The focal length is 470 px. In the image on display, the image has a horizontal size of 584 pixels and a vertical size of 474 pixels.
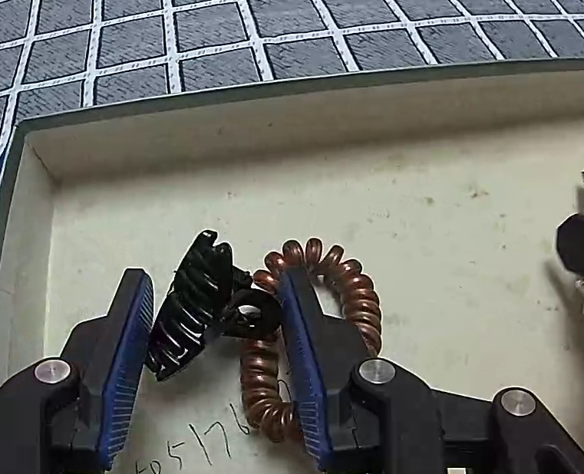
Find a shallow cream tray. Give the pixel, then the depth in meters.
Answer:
(366, 112), 0.161 meters

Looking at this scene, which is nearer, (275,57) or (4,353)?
(4,353)

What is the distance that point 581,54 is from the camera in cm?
21.5

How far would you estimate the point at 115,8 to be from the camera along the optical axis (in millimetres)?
220

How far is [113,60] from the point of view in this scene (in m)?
0.20

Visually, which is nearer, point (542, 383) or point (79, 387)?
point (79, 387)

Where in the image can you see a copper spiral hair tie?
(361,298)

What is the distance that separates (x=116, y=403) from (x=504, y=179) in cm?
15.5

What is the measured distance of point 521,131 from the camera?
18.1 centimetres

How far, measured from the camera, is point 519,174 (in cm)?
17.2

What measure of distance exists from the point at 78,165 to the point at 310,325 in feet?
0.34

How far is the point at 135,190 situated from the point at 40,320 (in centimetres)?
5.7

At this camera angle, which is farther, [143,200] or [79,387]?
[143,200]

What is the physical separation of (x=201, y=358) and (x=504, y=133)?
145mm

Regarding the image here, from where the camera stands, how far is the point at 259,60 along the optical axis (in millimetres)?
198

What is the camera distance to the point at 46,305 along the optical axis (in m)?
0.14

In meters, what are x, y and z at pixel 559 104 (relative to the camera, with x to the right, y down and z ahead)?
(0.118, -0.051, 0.176)

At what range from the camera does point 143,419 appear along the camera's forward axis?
0.414 ft

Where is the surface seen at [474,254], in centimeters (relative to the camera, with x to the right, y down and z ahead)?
(6.3, 0.8, 15.5)
